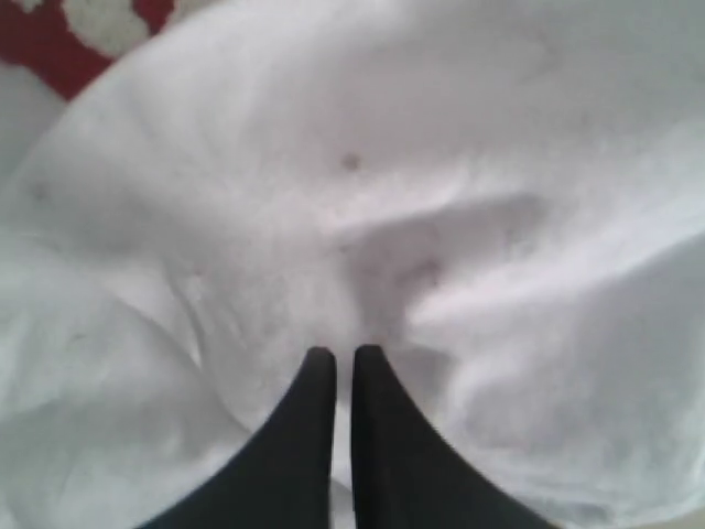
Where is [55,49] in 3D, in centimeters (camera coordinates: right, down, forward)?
(-6.7, -4.4, 12.5)

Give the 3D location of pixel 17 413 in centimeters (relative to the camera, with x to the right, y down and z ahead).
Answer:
(-9.3, 4.8, 15.3)

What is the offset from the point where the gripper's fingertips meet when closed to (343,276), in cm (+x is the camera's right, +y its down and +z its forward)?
(-0.1, -2.3, 1.7)

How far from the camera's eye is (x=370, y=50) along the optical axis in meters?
0.117

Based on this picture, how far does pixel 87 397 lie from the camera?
0.152 metres

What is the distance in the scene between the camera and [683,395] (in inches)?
5.43

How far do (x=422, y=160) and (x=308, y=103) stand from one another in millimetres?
28

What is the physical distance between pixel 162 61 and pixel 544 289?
10.3cm

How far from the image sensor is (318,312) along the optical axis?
14.0 cm

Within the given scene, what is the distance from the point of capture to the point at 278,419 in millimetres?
86

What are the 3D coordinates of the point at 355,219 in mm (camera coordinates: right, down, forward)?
(1, -5, 130)

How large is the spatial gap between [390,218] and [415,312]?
0.083 ft

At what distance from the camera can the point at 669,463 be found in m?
0.140

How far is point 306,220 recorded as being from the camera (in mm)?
132

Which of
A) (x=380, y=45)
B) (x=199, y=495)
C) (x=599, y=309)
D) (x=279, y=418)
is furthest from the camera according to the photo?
(x=599, y=309)

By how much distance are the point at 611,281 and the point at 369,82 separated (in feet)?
0.257

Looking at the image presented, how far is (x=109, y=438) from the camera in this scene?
0.507ft

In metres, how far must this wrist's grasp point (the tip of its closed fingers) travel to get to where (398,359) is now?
0.024

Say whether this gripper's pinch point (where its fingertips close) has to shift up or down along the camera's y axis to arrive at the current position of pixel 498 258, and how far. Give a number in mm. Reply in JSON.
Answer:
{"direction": "up", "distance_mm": 28}

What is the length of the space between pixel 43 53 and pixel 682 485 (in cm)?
19.0

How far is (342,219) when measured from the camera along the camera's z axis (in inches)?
5.13

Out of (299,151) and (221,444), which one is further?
(221,444)

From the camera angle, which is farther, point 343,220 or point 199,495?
point 343,220

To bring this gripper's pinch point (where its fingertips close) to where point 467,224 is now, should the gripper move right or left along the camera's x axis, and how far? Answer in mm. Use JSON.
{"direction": "right", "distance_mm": 28}

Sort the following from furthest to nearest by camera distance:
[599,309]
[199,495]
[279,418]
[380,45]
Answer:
1. [599,309]
2. [380,45]
3. [279,418]
4. [199,495]

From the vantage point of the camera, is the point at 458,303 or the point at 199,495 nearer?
the point at 199,495

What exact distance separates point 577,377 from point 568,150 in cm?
6.1
